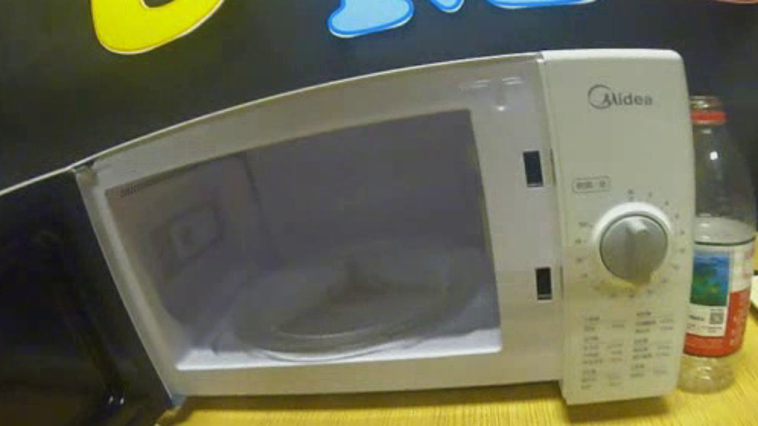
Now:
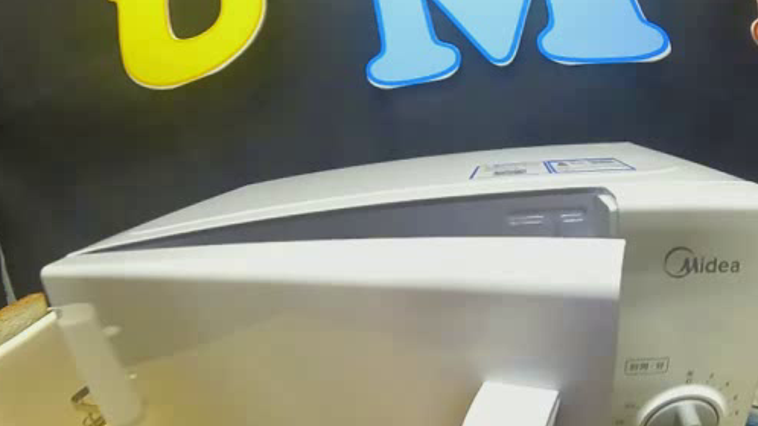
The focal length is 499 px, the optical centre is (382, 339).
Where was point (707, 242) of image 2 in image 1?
[621, 82]
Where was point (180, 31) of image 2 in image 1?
[151, 0]
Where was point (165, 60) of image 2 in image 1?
[137, 27]
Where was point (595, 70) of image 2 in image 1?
[536, 13]
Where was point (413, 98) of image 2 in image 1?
[370, 44]
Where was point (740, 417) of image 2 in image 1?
[687, 244]
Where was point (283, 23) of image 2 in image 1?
out of view
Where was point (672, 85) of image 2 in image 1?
[607, 27]
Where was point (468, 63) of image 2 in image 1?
[420, 11]
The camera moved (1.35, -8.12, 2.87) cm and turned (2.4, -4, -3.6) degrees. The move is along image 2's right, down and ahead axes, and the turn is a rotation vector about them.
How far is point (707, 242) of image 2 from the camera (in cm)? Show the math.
Match in image 1: (621, 82)
Lens distortion: too large to triangulate
Estimated depth ≈ 15.0 cm
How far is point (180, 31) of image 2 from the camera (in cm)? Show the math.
Match in image 1: (151, 0)
Lens distortion: too large to triangulate
Estimated depth ≈ 54.9 cm
